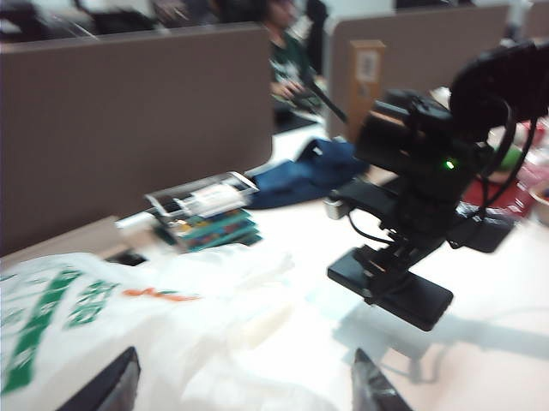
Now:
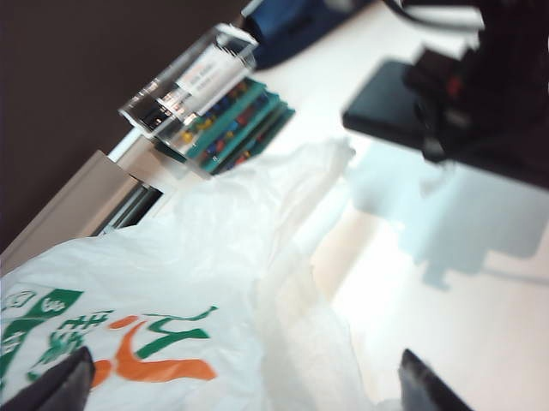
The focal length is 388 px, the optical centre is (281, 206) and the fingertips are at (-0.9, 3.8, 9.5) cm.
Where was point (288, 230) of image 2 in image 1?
[242, 290]
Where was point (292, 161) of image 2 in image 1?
[257, 253]
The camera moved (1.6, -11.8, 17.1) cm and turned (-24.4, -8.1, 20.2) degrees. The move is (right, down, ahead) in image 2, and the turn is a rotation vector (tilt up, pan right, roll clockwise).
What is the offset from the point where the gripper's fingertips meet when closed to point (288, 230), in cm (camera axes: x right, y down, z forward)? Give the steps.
In image 1: (242, 290)
Lens distortion: small
Corrected for the turn = (242, 290) rotated by (24.4, 8.1, -20.2) degrees = (299, 124)
Shift in y = 124 − 230 = -106 px
Pixels from centre = 124 − 206 = -82 px
Depth = (focal length × move down − pixels from centre × move ahead) / shift = (388 × (-11.8) − (-82) × 17.1) / (-106) = (-4578.4 − (-1402.2)) / (-106) = -3176.2 / (-106) = 30.0 cm
Right of the camera = (x − centre x) × depth / focal length = (288 − 281) × 30.0 / 388 = 0.5 cm
Down from the camera = (y − centre y) × depth / focal length = (230 − 206) × 30.0 / 388 = 1.9 cm
From the fingertips = (right, down, depth) − fingertips = (0.5, 1.9, 30.0) − (-0.9, 3.8, 9.5) = (1.4, -1.9, 20.5) cm
Between the fingers? no
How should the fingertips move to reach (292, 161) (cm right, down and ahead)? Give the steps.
In image 1: (257, 253)
Lens distortion: small
Corrected for the turn = (257, 253) rotated by (24.4, 8.1, -20.2) degrees = (300, 83)
Shift in y = 83 − 161 = -78 px
Pixels from centre = 83 − 206 = -123 px
Depth = (focal length × move down − pixels from centre × move ahead) / shift = (388 × (-11.8) − (-123) × 17.1) / (-78) = (-4578.4 − (-2103.3)) / (-78) = -2475.1 / (-78) = 31.7 cm
Right of the camera = (x − centre x) × depth / focal length = (292 − 281) × 31.7 / 388 = 0.9 cm
Down from the camera = (y − centre y) × depth / focal length = (161 − 206) × 31.7 / 388 = -3.7 cm
From the fingertips = (right, down, depth) − fingertips = (0.9, -3.7, 31.7) − (-0.9, 3.8, 9.5) = (1.8, -7.5, 22.2) cm
Between the fingers? no
